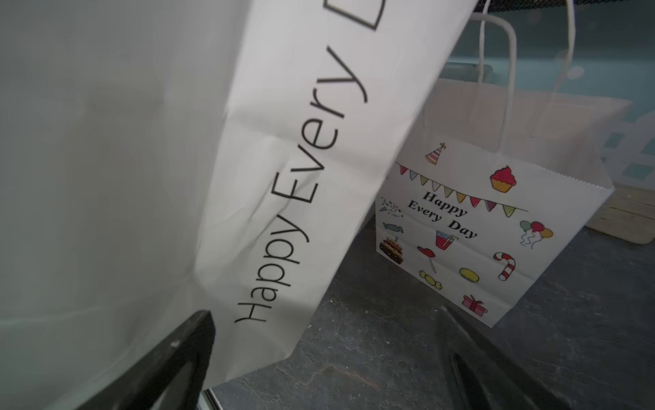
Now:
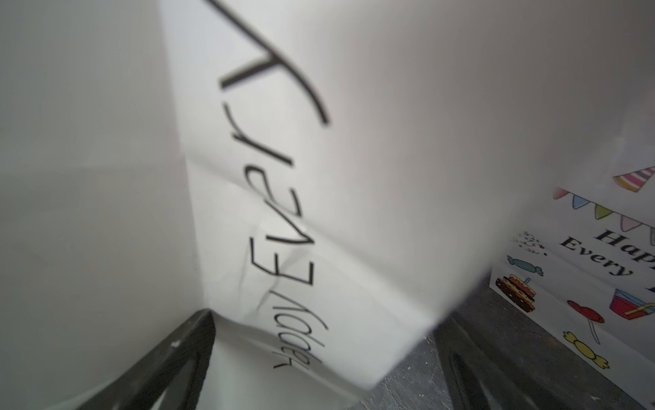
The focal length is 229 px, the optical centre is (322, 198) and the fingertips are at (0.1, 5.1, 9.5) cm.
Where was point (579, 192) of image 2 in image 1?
[411, 168]
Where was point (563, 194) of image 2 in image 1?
[404, 170]
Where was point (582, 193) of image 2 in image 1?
[413, 168]
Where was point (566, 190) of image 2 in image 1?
[405, 167]
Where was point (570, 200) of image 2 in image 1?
[409, 174]
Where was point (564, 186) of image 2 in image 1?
[404, 164]
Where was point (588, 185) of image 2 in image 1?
[415, 162]
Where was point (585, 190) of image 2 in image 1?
[414, 166]
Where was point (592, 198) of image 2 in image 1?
[418, 171]
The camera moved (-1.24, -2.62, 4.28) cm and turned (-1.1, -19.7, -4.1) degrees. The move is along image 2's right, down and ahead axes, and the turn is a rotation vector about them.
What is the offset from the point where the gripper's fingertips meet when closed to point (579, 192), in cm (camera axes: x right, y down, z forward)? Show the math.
In image 1: (411, 168)
Lens distortion: small
Without the rotation = (411, 168) rotated by (1.1, 19.7, 4.1) degrees = (524, 167)
Disparity in x = 524 - 579 = -55 px
Pixels from centre = 524 - 322 = 202 px
Depth = (focal length × move right - pixels from centre × move ahead) / disparity = (229 × (-1.24) - 202 × 4.28) / (-55) = (-283.96 - 864.56) / (-55) = -1148.52 / (-55) = 20.9 cm
Right of the camera = (x - centre x) × depth / focal length = (579 - 322) × 20.9 / 229 = 23.5 cm
Down from the camera = (y - centre y) × depth / focal length = (192 - 198) × 20.9 / 229 = -0.5 cm
From the fingertips = (right, down, depth) - fingertips = (23.5, -0.5, 20.9) - (0.1, 5.1, 9.5) = (23.4, -5.6, 11.4) cm
If I closed now, would that point be between the fingertips? no
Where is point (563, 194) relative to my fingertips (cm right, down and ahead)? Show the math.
In image 1: (404, 170)
Lens distortion: small
Without the rotation = (404, 170) rotated by (1.1, 19.7, 4.1) degrees = (513, 169)
Disparity in x = 513 - 563 = -50 px
Pixels from centre = 513 - 322 = 191 px
Depth = (focal length × move right - pixels from centre × move ahead) / disparity = (229 × (-1.24) - 191 × 4.28) / (-50) = (-283.96 - 817.48) / (-50) = -1101.44 / (-50) = 22.0 cm
Right of the camera = (x - centre x) × depth / focal length = (563 - 322) × 22.0 / 229 = 23.2 cm
Down from the camera = (y - centre y) × depth / focal length = (194 - 198) × 22.0 / 229 = -0.4 cm
From the fingertips = (right, down, depth) - fingertips = (23.2, -0.4, 22.0) - (0.1, 5.1, 9.5) = (23.1, -5.5, 12.5) cm
If I closed now, would that point be between the fingertips? no
